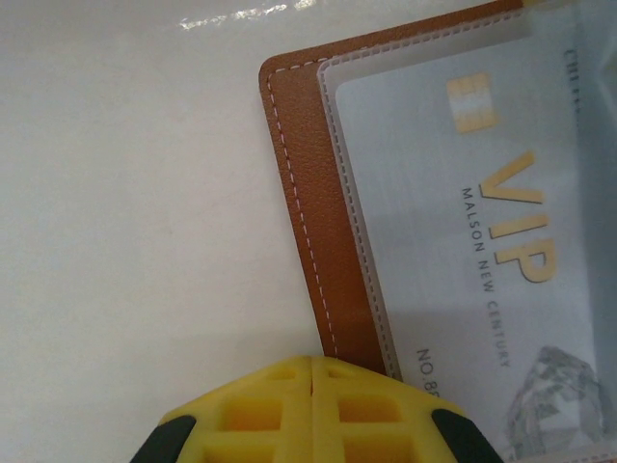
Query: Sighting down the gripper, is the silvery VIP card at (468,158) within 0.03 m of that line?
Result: no
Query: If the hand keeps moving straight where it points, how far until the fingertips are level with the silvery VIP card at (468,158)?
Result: roughly 0.9 cm
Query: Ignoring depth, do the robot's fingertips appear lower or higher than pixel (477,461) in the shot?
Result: higher
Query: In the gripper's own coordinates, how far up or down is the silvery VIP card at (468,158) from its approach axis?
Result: 5.1 cm up
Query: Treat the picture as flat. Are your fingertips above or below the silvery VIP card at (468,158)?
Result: below
